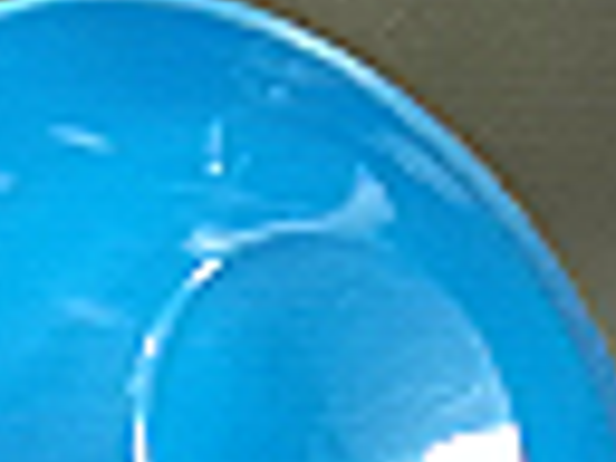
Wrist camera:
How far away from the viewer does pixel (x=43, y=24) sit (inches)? 6.1
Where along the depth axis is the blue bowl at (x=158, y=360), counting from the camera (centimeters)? 20.0
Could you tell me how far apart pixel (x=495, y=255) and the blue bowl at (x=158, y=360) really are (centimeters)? 8.8
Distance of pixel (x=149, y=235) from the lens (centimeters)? 20.5
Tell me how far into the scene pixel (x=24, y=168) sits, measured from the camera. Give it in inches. 7.3
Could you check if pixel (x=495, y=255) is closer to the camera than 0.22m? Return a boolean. true
